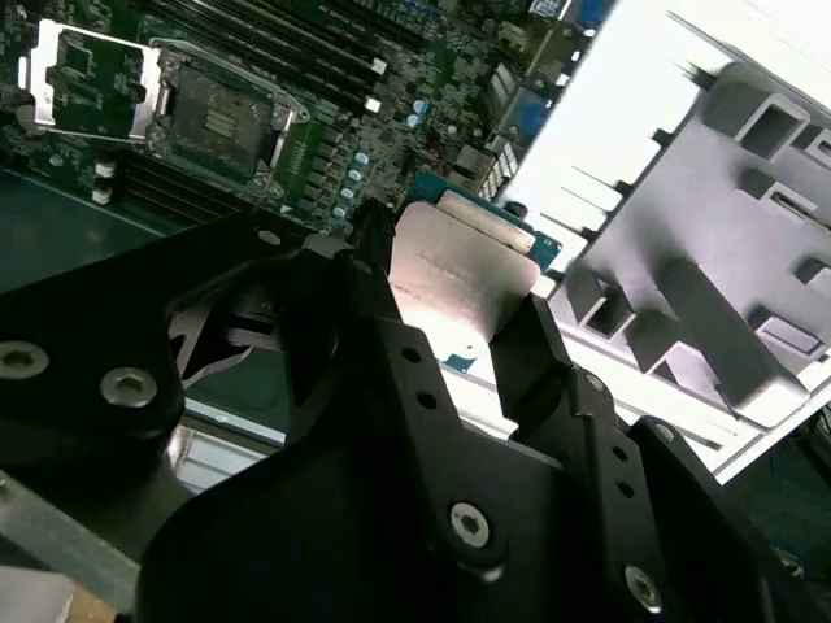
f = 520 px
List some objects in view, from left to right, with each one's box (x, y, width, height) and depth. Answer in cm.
green computer motherboard: [0, 0, 587, 236], 32.8 cm
gray plastic tray: [552, 64, 279, 362], 38.1 cm

